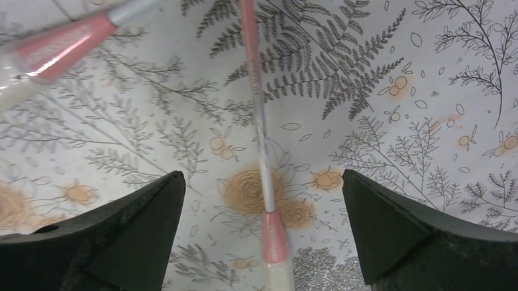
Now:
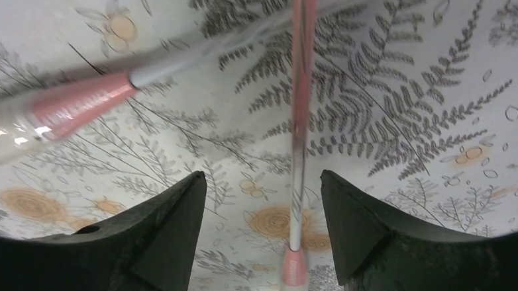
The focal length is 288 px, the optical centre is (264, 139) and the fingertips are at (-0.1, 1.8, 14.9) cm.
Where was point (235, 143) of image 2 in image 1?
[201, 93]
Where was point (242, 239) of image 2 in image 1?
[219, 221]
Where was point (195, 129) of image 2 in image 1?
[165, 80]
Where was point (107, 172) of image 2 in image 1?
[80, 145]
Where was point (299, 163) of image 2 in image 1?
[259, 110]
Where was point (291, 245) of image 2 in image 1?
[267, 207]
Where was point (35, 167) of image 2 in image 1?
[3, 148]
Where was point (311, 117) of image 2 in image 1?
[262, 57]
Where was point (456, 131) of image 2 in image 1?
[381, 61]
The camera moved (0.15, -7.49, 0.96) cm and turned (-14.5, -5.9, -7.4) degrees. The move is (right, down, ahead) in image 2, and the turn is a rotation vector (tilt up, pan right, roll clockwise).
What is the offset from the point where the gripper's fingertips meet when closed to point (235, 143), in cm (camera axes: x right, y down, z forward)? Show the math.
Same point in image 1: (201, 93)
Lens distortion: small
With the camera's turn undone = (201, 93) rotated by (14.5, 5.9, 7.4) degrees = (240, 8)
Parallax in y = 8 - 143 = -135 px
Pixels from centre = 8 - 139 = -131 px
Depth = (focal length * move down - pixels from centre * move ahead) / parallax = (288 * (-7.49) - (-131) * 0.96) / (-135) = (-2157.12 - (-125.76)) / (-135) = -2031.36 / (-135) = 15.0 cm
Right of the camera = (x - centre x) * depth / focal length = (235 - 264) * 15.0 / 288 = -1.5 cm
Down from the camera = (y - centre y) * depth / focal length = (143 - 139) * 15.0 / 288 = 0.2 cm
Offset = (right, down, depth) - fingertips = (-1.5, 0.2, 15.0) - (-0.1, 1.8, 14.9) = (-1.4, -1.6, 0.1) cm
Between the fingers? maybe
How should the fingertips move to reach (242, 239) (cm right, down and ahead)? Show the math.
Same point in image 1: (219, 221)
Lens distortion: small
With the camera's turn undone = (219, 221) rotated by (14.5, 5.9, 7.4) degrees = (245, 141)
Parallax in y = 141 - 239 = -98 px
Pixels from centre = 141 - 139 = 2 px
Depth = (focal length * move down - pixels from centre * move ahead) / parallax = (288 * (-7.49) - 2 * 0.96) / (-98) = (-2157.12 - 1.92) / (-98) = -2159.04 / (-98) = 22.0 cm
Right of the camera = (x - centre x) * depth / focal length = (242 - 264) * 22.0 / 288 = -1.7 cm
Down from the camera = (y - centre y) * depth / focal length = (239 - 139) * 22.0 / 288 = 7.6 cm
Offset = (right, down, depth) - fingertips = (-1.7, 7.6, 22.0) - (-0.1, 1.8, 14.9) = (-1.6, 5.8, 7.1) cm
Between the fingers? no
